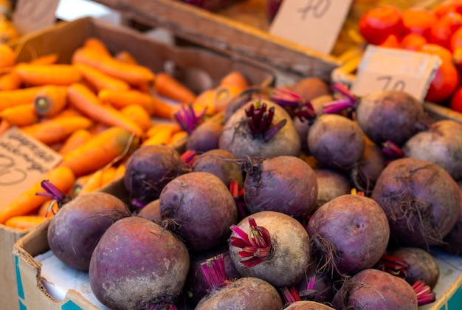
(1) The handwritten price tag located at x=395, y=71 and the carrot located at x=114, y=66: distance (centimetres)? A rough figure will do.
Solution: 49 cm
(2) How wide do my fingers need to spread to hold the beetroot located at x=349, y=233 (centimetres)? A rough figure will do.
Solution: 9 cm
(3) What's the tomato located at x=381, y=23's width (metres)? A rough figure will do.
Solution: 0.07 m
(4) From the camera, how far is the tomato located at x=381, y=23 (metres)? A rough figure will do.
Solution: 1.17 m
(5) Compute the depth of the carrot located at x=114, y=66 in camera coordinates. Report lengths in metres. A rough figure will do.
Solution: 1.33 m
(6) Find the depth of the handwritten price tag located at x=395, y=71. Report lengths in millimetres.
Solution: 1096 mm
